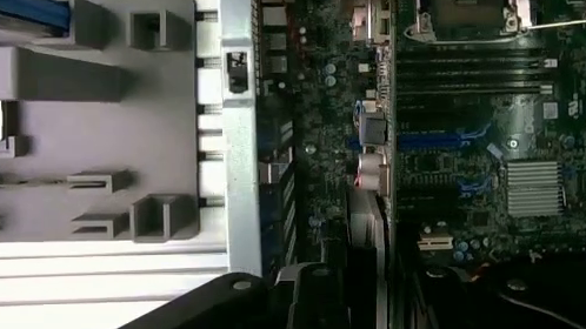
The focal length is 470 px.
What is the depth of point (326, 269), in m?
0.113
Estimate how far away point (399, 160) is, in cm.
37.8
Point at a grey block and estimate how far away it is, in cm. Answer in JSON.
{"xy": [4, 73], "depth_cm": 24.8}
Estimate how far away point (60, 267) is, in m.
0.393
